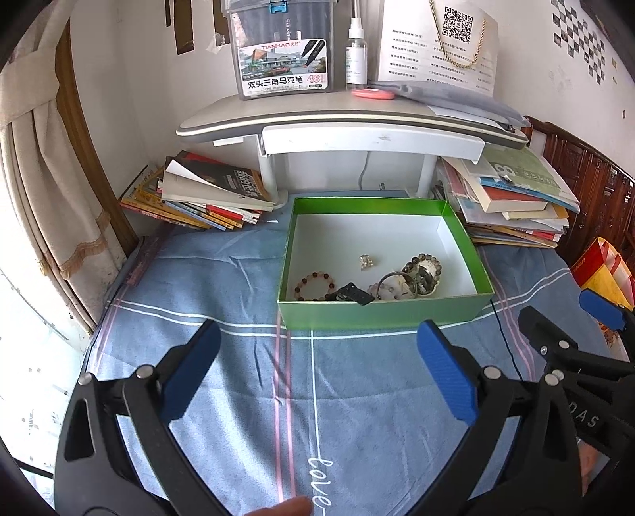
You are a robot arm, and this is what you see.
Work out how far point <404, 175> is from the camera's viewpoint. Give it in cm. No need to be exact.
56

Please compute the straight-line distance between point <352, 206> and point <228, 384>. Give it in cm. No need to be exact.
33

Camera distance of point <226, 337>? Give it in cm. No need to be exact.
30

